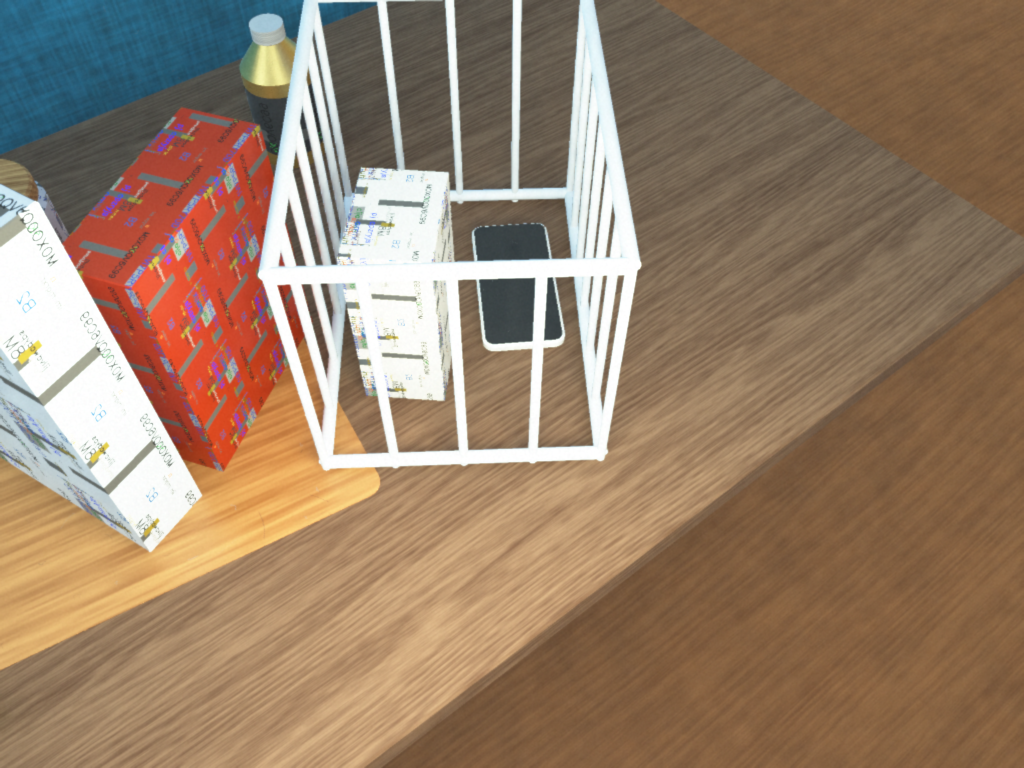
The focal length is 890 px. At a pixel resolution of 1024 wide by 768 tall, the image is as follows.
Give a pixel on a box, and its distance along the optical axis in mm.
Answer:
[402,309], 635 mm

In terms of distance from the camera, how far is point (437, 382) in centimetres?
70.3

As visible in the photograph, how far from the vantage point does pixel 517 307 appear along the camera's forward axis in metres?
0.773

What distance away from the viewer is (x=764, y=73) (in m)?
0.989

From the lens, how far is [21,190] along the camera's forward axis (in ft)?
2.164

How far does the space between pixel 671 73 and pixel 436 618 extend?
26.29 inches

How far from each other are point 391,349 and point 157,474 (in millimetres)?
186

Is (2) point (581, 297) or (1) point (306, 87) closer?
(1) point (306, 87)

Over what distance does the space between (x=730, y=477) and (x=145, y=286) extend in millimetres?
435

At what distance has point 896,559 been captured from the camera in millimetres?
1368

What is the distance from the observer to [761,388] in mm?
734

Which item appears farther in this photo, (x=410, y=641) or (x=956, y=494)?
(x=956, y=494)

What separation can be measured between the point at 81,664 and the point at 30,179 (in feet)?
1.167

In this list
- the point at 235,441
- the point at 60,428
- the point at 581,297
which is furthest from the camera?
the point at 581,297

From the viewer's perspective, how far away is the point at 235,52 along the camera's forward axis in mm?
1101

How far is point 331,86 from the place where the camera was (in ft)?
2.464

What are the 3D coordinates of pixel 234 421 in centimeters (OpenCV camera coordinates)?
(-21.1, 2.9, 67.9)

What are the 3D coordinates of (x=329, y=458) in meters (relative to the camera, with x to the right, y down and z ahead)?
(-0.139, 0.057, 0.677)
